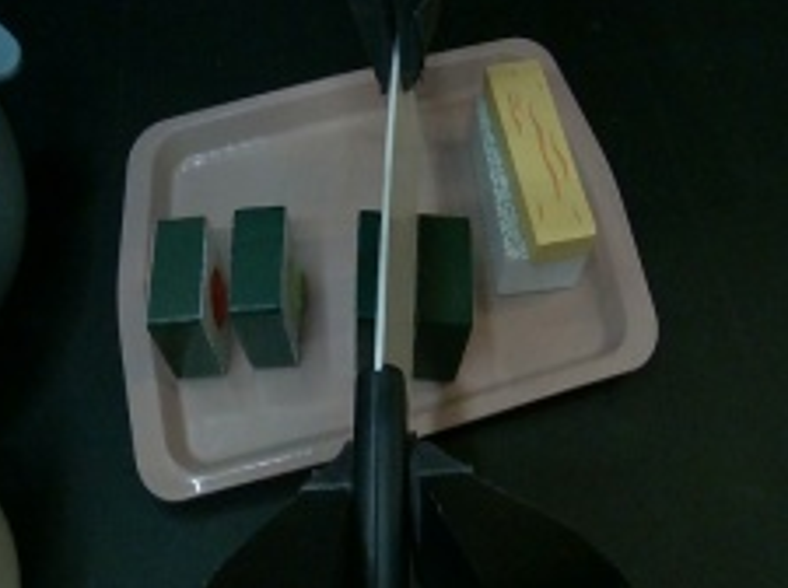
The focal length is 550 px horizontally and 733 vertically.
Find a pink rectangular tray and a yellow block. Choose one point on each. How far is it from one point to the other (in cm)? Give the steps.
Pink rectangular tray: at (316, 152), depth ≈ 32.1 cm
Yellow block: at (558, 222), depth ≈ 26.0 cm
Gap in the image plane ≈ 12.8 cm
Depth gap = 32.1 − 26.0 = 6.1 cm
Straight-line distance = √(gap in the image plane² + depth gap²) = √(12.8² + 6.1²) = 14.2 cm
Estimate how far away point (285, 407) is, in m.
0.271
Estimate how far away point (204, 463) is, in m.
0.259
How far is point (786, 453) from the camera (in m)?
0.258
